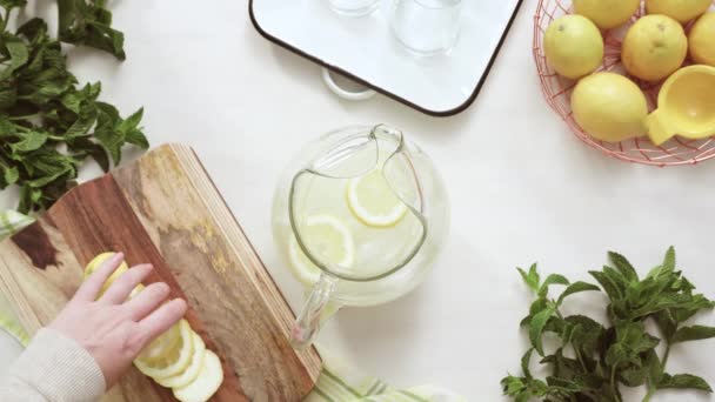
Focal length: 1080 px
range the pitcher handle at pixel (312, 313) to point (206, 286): 16.4 cm
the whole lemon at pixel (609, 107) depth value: 110.3 cm
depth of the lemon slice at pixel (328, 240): 104.2 cm
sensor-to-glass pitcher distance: 103.8 cm
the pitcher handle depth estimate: 101.6 cm
